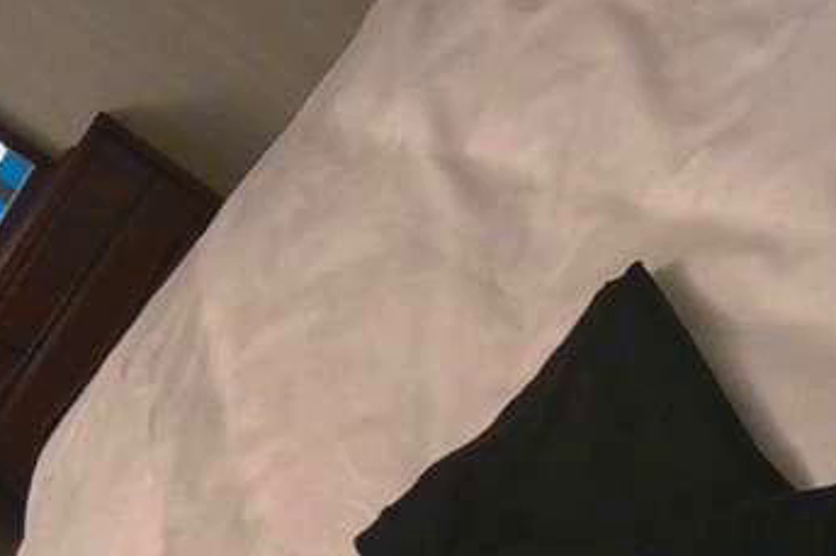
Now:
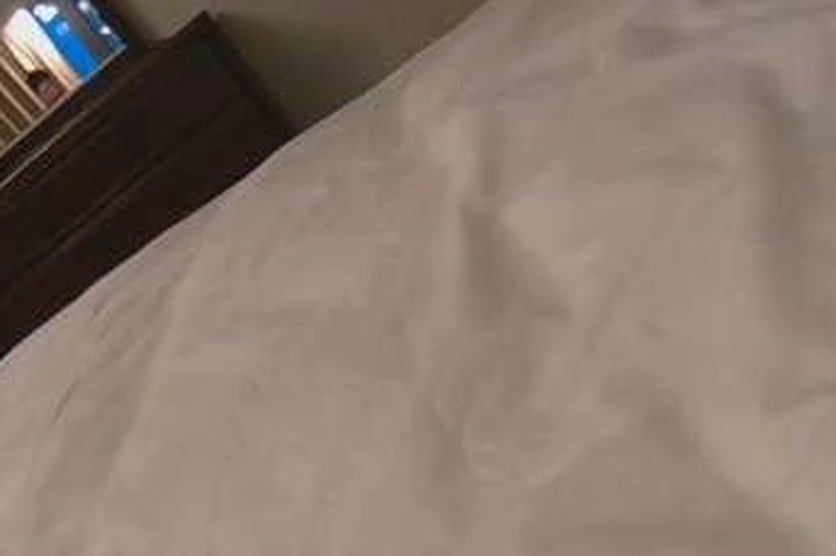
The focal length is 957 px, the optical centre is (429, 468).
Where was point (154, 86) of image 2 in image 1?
[75, 191]
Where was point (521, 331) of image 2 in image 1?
[509, 206]
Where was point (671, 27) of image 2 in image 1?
out of view
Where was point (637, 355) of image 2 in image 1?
[591, 182]
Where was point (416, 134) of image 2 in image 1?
[362, 132]
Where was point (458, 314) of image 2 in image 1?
[461, 216]
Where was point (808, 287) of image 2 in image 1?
[676, 103]
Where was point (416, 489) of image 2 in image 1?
[479, 316]
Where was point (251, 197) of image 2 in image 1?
[228, 236]
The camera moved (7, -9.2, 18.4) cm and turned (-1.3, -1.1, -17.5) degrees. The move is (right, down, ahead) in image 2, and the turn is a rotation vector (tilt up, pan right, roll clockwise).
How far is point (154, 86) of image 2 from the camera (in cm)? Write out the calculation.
Same point in image 1: (75, 191)
Lens distortion: small
Corrected for the turn = (75, 191) rotated by (1.3, 1.1, 17.5) degrees = (196, 78)
Parallax in x = 196 - 154 = 42 px
Pixels from centre = 196 - 429 = -233 px
Depth = (focal length * move right - pixels from centre * move ahead) / parallax = (957 * 7 - (-233) * 18.4) / 42 = (6699 - (-4287.2)) / 42 = 10986.2 / 42 = 261.6 cm
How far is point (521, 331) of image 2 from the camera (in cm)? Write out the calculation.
Same point in image 1: (509, 206)
Lens distortion: small
Corrected for the turn = (509, 206) rotated by (1.3, 1.1, 17.5) degrees = (607, 222)
Parallax in y = 222 - 331 = -109 px
Pixels from centre = 222 - 468 = -246 px
Depth = (focal length * move down - pixels from centre * move ahead) / parallax = (957 * (-9.2) - (-246) * 18.4) / (-109) = (-8804.4 - (-4526.4)) / (-109) = -4278 / (-109) = 39.2 cm
